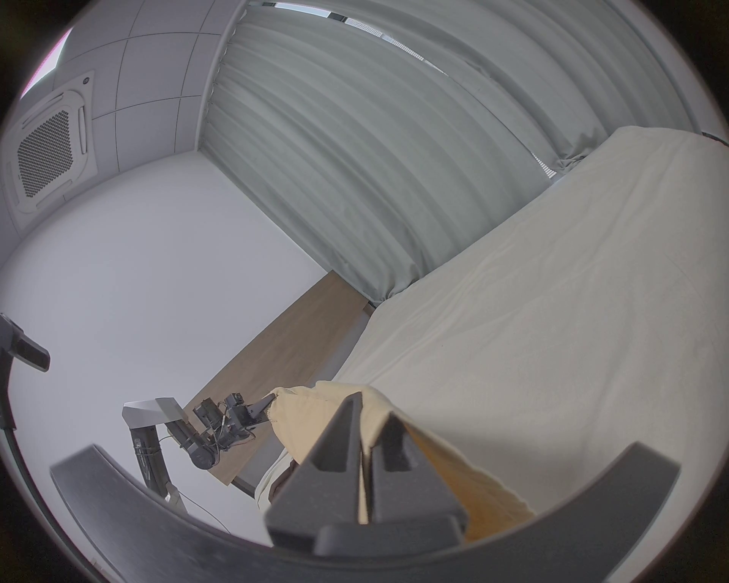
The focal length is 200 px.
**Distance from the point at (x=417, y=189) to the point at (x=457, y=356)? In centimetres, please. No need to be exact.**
~90 cm.

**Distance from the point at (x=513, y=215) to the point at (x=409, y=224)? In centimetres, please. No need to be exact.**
~58 cm.

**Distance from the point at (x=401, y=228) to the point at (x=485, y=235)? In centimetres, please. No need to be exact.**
~50 cm.

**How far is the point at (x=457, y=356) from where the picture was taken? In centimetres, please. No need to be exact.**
~47 cm.

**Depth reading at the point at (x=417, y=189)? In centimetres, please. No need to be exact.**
~99 cm.

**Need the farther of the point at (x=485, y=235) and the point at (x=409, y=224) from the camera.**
The point at (x=409, y=224).

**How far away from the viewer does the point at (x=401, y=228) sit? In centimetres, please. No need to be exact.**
~120 cm.

